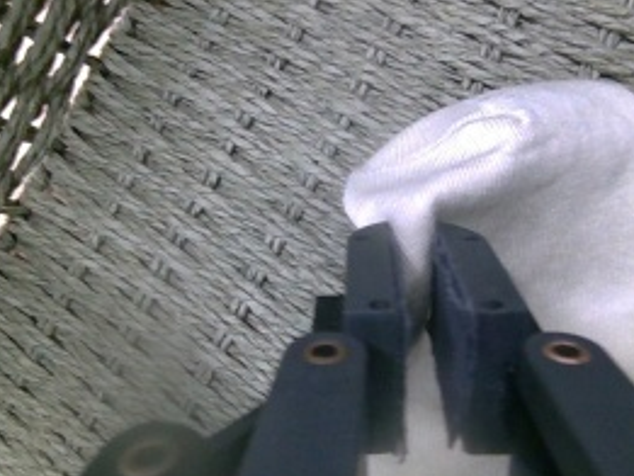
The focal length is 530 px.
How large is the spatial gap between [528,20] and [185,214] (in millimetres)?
111

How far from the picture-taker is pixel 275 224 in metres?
0.152

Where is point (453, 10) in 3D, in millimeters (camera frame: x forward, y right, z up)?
(140, 37, 62)

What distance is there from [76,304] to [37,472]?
54 mm

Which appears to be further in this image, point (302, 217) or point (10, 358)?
point (10, 358)

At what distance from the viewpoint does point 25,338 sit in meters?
0.178

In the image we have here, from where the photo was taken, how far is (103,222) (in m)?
0.171

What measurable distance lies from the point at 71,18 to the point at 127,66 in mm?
20

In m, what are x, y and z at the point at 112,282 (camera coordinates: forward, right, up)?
(0.169, -0.063, -0.014)

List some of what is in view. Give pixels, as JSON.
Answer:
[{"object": "pale sock", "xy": [530, 173]}]

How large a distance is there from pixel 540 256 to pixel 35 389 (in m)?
0.160

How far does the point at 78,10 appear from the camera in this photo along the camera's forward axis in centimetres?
15.8

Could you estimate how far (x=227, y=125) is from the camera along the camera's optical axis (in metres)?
0.160

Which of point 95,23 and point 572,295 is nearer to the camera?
point 572,295

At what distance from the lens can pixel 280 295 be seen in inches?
5.93

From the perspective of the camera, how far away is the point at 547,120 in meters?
0.097

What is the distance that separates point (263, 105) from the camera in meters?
0.157

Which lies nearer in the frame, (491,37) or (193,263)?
(491,37)
